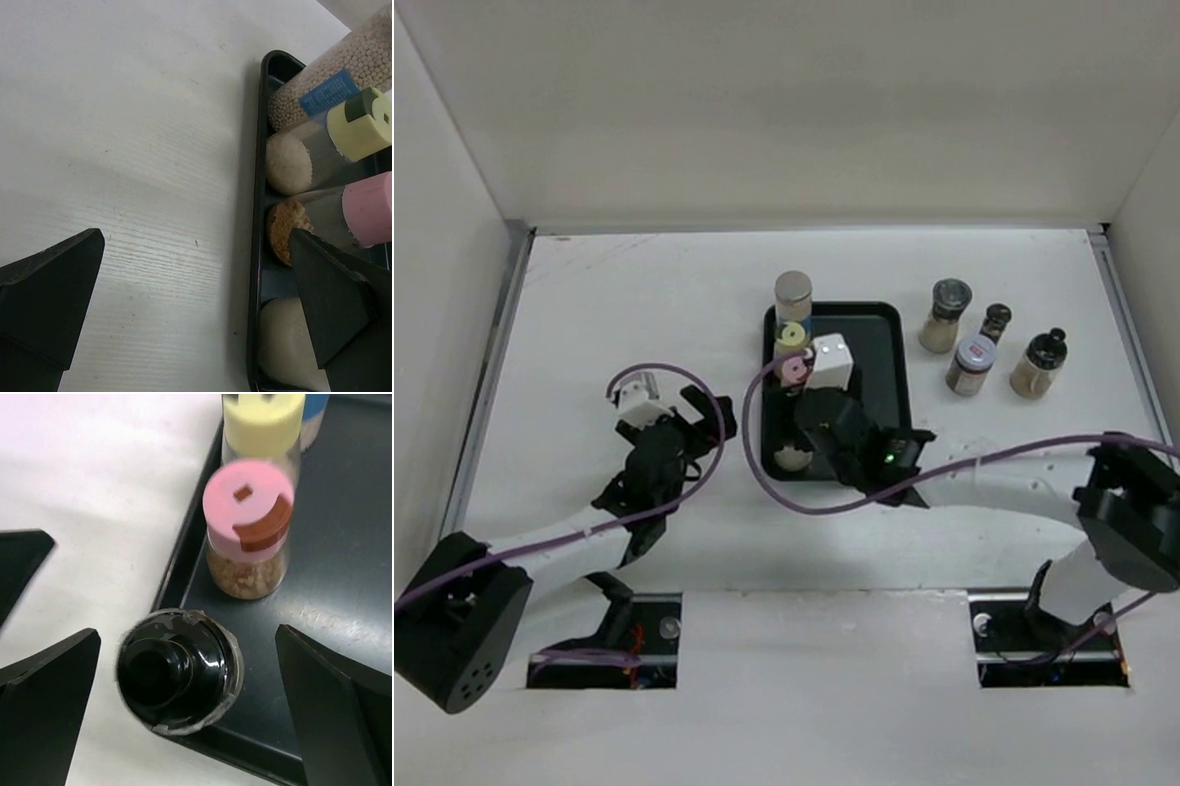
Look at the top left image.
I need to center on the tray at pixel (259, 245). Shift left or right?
Right.

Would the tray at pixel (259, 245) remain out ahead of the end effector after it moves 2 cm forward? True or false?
True.

